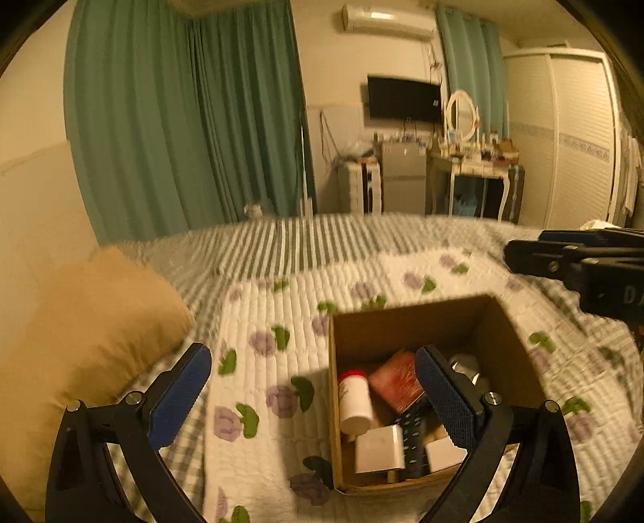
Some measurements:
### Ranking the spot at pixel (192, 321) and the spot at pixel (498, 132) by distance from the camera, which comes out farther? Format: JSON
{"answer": "spot at pixel (498, 132)"}

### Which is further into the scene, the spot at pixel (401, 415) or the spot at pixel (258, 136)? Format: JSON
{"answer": "spot at pixel (258, 136)"}

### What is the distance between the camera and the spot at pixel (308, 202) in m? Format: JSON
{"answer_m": 2.23}

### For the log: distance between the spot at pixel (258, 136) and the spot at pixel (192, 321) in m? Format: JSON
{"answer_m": 2.20}

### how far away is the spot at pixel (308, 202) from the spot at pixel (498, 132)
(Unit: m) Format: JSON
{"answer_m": 2.26}

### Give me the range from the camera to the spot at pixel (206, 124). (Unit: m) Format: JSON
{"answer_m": 1.79}

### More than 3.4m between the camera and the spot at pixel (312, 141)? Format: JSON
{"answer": false}

